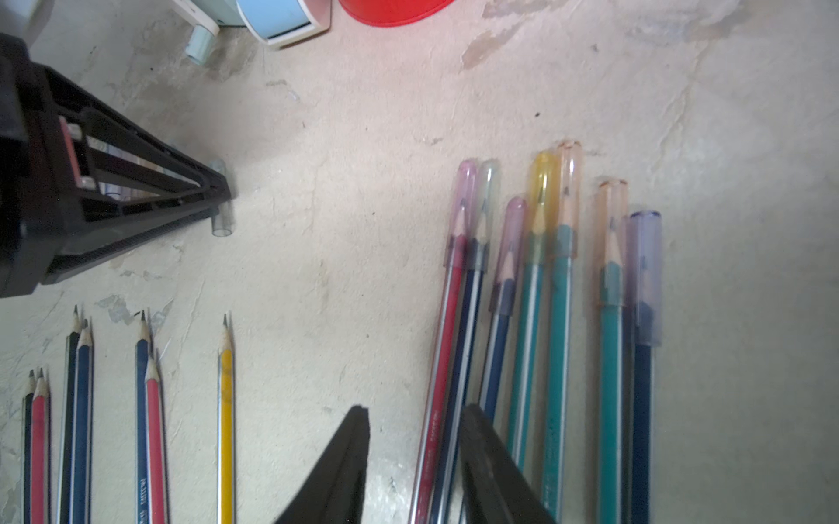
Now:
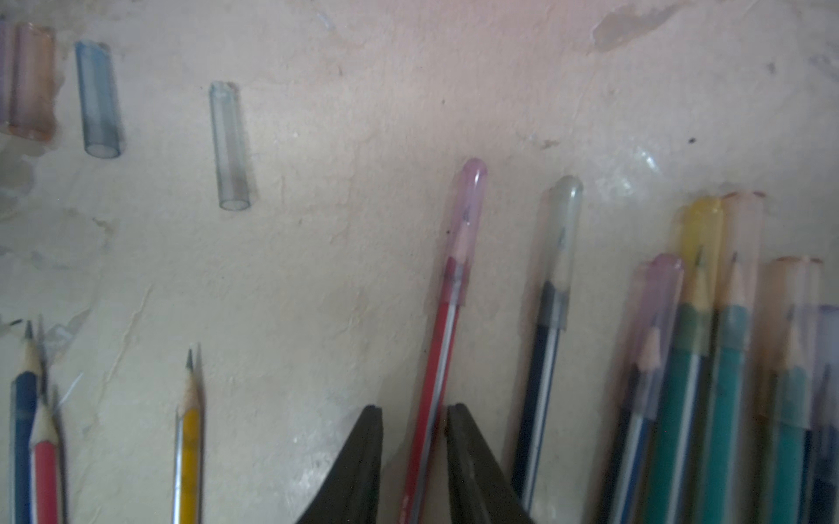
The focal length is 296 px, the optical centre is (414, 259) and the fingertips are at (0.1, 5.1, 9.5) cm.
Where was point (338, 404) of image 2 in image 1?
[311, 338]
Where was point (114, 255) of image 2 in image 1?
[184, 265]
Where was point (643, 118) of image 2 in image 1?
[501, 107]
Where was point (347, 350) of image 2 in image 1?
[315, 302]
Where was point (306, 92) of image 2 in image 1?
[284, 143]
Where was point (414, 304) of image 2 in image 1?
[354, 265]
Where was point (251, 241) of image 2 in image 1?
[257, 242]
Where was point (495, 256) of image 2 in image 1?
[404, 224]
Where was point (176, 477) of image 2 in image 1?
[219, 392]
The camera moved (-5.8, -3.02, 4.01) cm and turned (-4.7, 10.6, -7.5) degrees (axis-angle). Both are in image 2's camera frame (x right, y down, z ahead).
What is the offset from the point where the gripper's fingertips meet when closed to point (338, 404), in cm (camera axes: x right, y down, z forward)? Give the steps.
Same point in image 1: (311, 338)
Lens distortion: small
Corrected for the turn = (311, 338) rotated by (4.7, -10.6, 7.5) degrees = (238, 300)
Shift in y = 300 - 404 = -104 px
Pixels from centre = 300 - 259 = 41 px
Depth = (focal length * move down - pixels from centre * move ahead) / shift = (296 * (-3.02) - 41 * 4.01) / (-104) = (-893.92 - 164.41) / (-104) = -1058.33 / (-104) = 10.2 cm
Right of the camera ≈ -2.6 cm
Down from the camera ≈ 4.6 cm
From the fingertips = (right, down, depth) - fingertips = (-2.6, 4.6, 10.2) - (0.1, 5.1, 9.5) = (-2.7, -0.5, 0.7) cm
Between the fingers? maybe
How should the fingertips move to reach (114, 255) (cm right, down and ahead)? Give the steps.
Same point in image 1: (184, 265)
Lens distortion: small
Corrected for the turn = (184, 265) rotated by (4.7, -10.6, 7.5) degrees = (81, 199)
Shift in y = 199 - 255 = -56 px
Pixels from centre = 199 - 259 = -60 px
Depth = (focal length * move down - pixels from centre * move ahead) / shift = (296 * (-3.02) - (-60) * 4.01) / (-56) = (-893.92 - (-240.6)) / (-56) = -653.32 / (-56) = 11.7 cm
Right of the camera = (x - centre x) * depth / focal length = (114 - 414) * 11.7 / 296 = -11.9 cm
Down from the camera = (y - centre y) * depth / focal length = (255 - 259) * 11.7 / 296 = -0.2 cm
From the fingertips = (right, down, depth) - fingertips = (-11.9, -0.2, 11.7) - (0.1, 5.1, 9.5) = (-12.0, -5.3, 2.2) cm
Between the fingers? no
